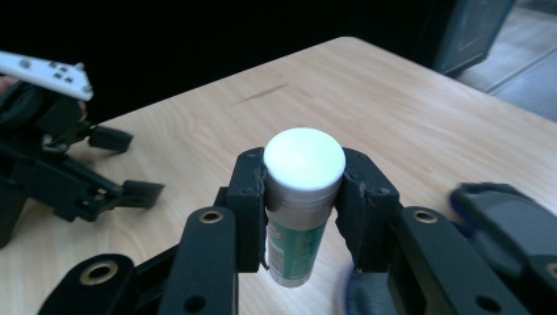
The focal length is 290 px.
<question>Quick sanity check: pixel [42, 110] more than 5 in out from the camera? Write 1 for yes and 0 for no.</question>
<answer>1</answer>
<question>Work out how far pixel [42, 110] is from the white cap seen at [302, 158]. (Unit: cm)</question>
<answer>Close to 21.2 cm.</answer>
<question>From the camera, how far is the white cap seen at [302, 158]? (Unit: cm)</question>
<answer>Roughly 8.8 cm from the viewpoint.</answer>
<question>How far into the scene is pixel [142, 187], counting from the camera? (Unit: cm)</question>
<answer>About 24.8 cm.</answer>
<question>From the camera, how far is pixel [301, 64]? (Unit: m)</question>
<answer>Around 0.461 m.</answer>
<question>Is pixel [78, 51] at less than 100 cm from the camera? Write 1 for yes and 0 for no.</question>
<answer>1</answer>
